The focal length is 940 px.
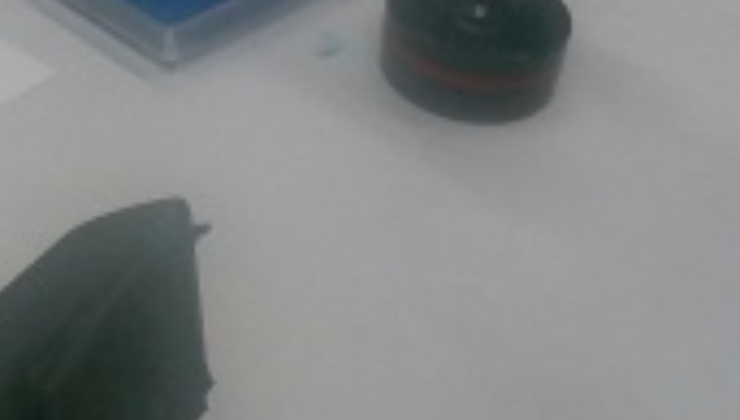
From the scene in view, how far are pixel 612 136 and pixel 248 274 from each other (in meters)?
0.114

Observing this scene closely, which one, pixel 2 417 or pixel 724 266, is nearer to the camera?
pixel 2 417

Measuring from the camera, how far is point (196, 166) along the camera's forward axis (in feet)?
0.775

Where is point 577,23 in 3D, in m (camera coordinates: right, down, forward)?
(0.069, -0.061, 0.305)

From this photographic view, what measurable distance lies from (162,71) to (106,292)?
191mm

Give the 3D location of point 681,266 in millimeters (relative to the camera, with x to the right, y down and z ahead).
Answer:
(78, 14, 228)

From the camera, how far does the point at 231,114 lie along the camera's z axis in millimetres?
253

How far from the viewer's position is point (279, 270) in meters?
0.214

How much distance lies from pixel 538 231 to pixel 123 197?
9.9cm

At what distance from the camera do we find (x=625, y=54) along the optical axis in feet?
0.969

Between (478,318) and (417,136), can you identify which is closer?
(478,318)

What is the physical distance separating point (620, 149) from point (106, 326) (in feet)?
0.674

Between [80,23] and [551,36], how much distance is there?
0.433 ft

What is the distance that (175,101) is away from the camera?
25.4cm

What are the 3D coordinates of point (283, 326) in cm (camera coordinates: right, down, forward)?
(-1.8, 2.5, 20.2)

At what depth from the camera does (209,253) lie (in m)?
0.216

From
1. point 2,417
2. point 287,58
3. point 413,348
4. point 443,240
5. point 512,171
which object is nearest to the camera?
point 2,417

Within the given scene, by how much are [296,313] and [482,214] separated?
2.24 inches

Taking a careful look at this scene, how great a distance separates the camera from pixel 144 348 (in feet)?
0.277

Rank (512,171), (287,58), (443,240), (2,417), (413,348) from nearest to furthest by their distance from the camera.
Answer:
(2,417)
(413,348)
(443,240)
(512,171)
(287,58)

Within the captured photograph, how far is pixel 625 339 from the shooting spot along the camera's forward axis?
0.209 meters

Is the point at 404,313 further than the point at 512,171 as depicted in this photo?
No

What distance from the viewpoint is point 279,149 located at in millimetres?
244
